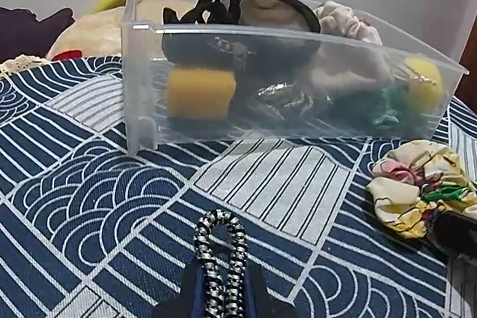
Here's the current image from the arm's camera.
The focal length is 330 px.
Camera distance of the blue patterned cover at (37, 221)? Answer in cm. 14.1 centimetres
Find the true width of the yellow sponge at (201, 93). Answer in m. 0.037 metres
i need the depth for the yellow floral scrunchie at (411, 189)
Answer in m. 0.151 metres
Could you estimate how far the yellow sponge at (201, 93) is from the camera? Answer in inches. 6.7 inches
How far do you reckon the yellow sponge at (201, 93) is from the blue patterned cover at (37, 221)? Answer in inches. 4.2 inches
